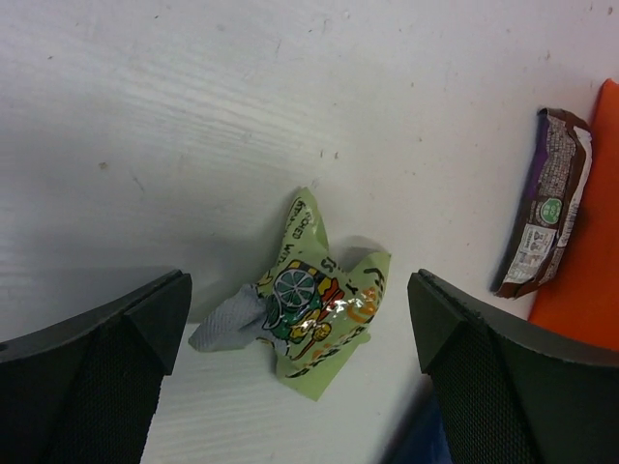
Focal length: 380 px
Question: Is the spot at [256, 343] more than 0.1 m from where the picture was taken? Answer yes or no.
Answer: Yes.

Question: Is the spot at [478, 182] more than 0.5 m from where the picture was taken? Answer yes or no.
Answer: No.

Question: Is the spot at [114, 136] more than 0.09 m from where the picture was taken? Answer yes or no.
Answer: Yes.

